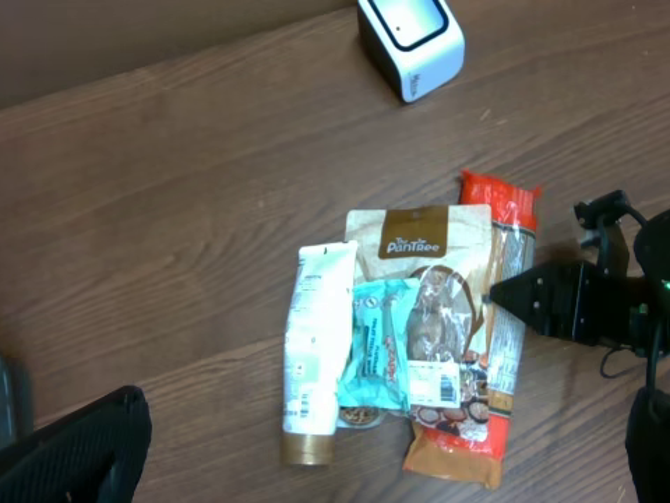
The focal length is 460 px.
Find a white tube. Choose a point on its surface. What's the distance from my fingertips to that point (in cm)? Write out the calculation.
Where the fingertips would meet: pixel (376, 413), depth ≈ 9.5 cm
White tube: pixel (318, 322), depth ≈ 44.9 cm
Forward = object depth - fingertip depth = 44.9 - 9.5 = 35.4 cm
Right of the fingertips ≈ -6.1 cm
Down from the fingertips ≈ 3.5 cm
Distance = √(forward² + right² + down²) = √(35.4² + (-6.1)² + 3.5²) = 36.1 cm
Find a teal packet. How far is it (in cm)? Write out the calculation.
Pixel: (374, 386)
Edge pixels: (373, 406), (383, 280)
Size in the image = √((383 - 373)² + (406 - 280)²) = 126 px
True size ≈ 12.1 cm
Distance from the camera = focal length · true size / size in the image = 460 · 12.1 / 126 = 44.2 cm
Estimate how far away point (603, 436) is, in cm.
45.0
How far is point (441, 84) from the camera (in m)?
0.56
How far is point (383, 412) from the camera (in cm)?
44.6
